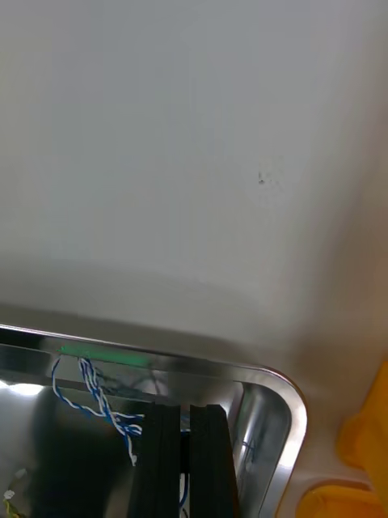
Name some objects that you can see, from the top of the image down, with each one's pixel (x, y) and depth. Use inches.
1. blue and white wire: [88, 372], 7.8 in
2. silver metal tray: [267, 413], 7.5 in
3. orange plastic bin: [331, 501], 8.6 in

